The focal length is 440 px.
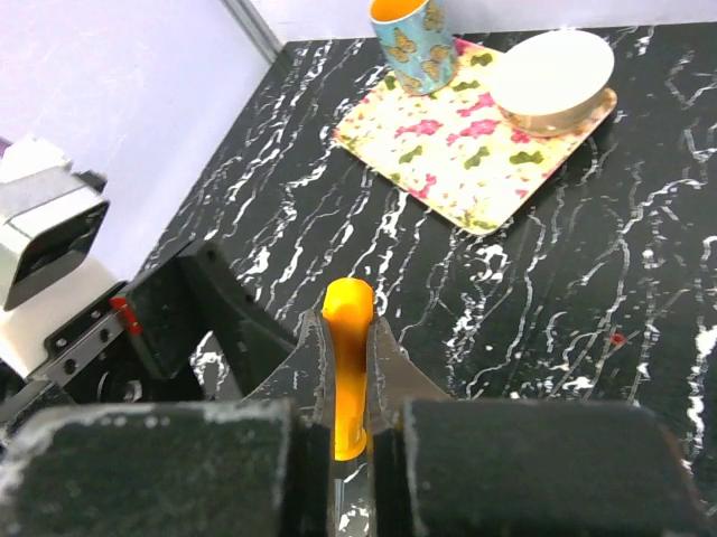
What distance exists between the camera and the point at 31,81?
563mm

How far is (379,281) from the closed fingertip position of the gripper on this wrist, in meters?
0.346

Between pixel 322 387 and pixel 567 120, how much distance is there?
43.6 cm

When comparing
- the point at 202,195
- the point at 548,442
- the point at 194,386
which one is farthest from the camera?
the point at 202,195

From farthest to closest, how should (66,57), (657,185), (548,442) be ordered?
(66,57)
(657,185)
(548,442)

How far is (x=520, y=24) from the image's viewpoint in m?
0.564

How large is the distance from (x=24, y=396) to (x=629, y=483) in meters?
0.173

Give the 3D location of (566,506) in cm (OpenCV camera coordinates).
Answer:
(1.4, 1.6, 3.0)

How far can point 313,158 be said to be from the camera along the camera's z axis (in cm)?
63.5

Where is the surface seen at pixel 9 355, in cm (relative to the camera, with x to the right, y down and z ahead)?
(-13.4, 3.1, 16.4)

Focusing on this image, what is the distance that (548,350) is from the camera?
0.386 meters

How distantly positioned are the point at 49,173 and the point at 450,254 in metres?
0.375

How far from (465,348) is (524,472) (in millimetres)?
402

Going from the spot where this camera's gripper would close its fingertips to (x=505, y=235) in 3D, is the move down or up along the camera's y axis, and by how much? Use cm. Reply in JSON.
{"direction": "up", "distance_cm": 5.8}

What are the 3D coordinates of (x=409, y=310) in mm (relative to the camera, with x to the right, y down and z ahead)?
(49, 39, 463)

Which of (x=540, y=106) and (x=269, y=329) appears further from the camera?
(x=540, y=106)

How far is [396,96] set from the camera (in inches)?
24.01

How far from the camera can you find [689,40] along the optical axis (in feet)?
1.505

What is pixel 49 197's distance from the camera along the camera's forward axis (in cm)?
15.4

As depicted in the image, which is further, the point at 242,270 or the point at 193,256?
the point at 242,270

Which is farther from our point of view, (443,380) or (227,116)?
(227,116)

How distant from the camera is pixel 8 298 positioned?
0.159m

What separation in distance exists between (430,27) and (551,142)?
0.194 meters

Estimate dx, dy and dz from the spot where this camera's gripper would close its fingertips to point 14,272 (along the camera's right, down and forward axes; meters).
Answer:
(-0.120, -0.020, 0.002)

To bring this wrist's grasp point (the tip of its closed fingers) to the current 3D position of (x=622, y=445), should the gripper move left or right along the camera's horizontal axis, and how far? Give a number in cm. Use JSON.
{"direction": "right", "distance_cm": 2.1}

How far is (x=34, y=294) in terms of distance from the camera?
0.173m

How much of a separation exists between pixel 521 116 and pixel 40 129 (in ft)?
2.003
